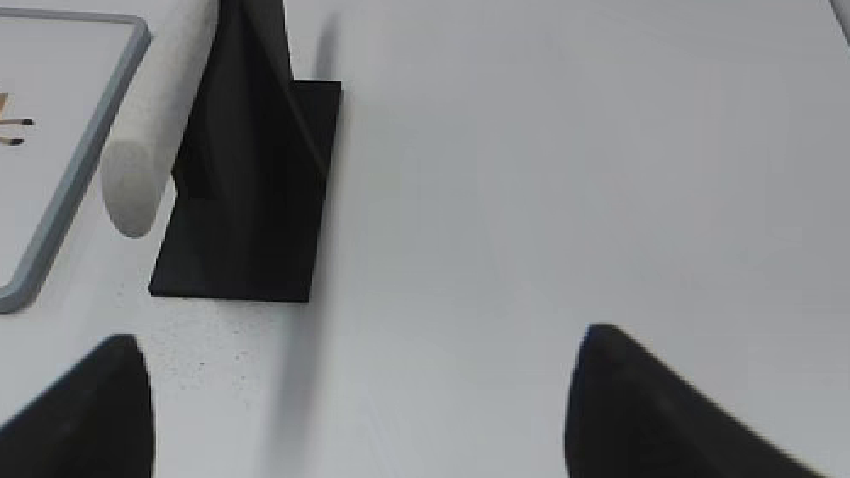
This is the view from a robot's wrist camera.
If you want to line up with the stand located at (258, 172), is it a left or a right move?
Left.

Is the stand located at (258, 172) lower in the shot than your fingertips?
No.

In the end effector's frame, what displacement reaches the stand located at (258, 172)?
48 millimetres left, 79 millimetres down, 299 millimetres forward.

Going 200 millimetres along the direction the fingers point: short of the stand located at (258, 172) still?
Yes.

